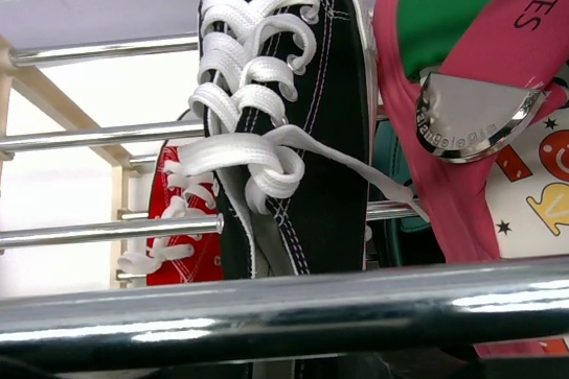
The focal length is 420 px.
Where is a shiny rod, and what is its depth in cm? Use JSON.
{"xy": [447, 305], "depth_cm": 7.5}
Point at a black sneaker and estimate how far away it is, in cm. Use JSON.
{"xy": [313, 89], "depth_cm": 16.7}
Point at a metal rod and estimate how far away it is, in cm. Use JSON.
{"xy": [104, 136], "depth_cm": 21.9}
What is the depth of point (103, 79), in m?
0.452
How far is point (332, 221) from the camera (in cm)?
15.5
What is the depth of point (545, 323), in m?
0.075
